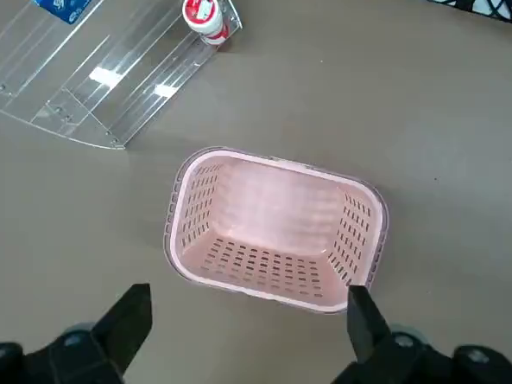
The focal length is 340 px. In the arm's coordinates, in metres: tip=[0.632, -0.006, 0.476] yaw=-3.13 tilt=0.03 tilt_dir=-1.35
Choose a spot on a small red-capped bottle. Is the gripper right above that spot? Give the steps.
Small red-capped bottle: at (203, 16)
Spot straight below the gripper: (270, 184)
Gap right in the image ≈ -0.094 m
Gap up in the image ≈ 0.259 m
Image right, in the arm's axes = (cos(yaw), sin(yaw)) = (cos(-3.13), sin(-3.13)) = (-1.000, -0.012)
Image up, in the arm's axes = (-sin(yaw), cos(yaw)) = (0.012, -1.000)
Move = gap right × image right + gap up × image up = -0.094 × (-1.000, -0.012) + 0.259 × (0.012, -1.000) = (0.097, -0.258) m
Target = tip + move = (0.632, -0.006) + (0.097, -0.258) = (0.729, -0.264) m
Distance to move = √(0.097² + (-0.258)²) = 0.276 m
Lined up (within 0.02 m)? 0.276 ≥ 0.02, so no
